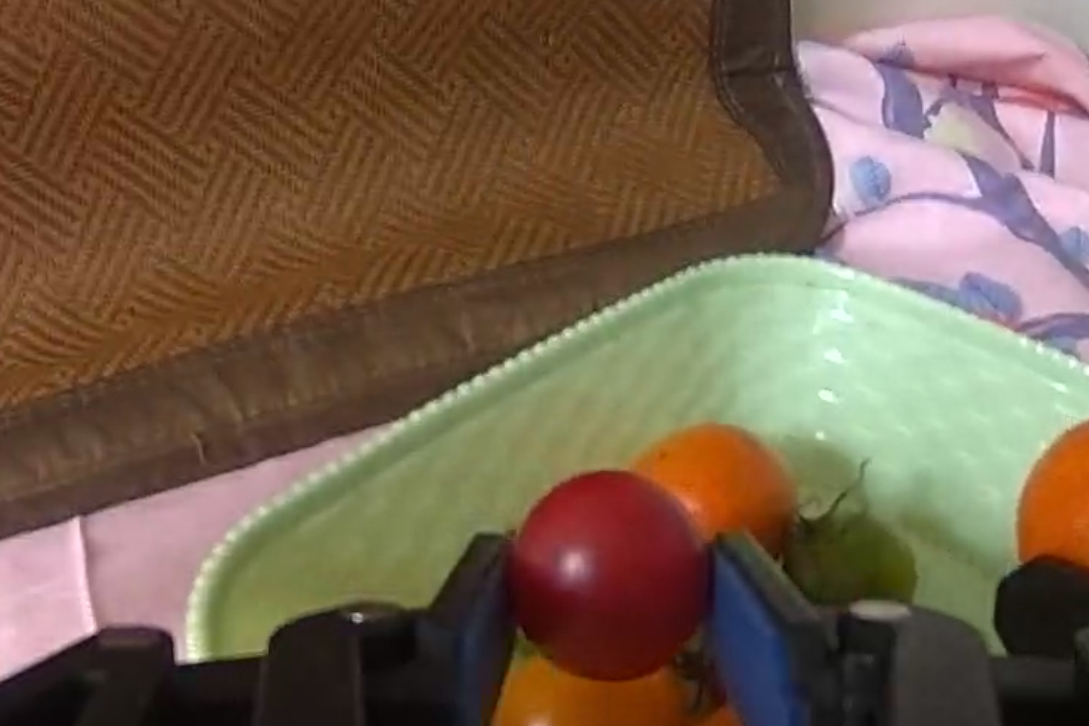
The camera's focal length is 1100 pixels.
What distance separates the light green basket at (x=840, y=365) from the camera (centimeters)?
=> 24.7 cm
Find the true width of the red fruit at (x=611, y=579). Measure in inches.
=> 1.0 in
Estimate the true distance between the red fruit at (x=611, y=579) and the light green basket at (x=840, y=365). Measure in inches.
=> 5.0 in
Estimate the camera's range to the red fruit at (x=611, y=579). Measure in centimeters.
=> 13.3 cm
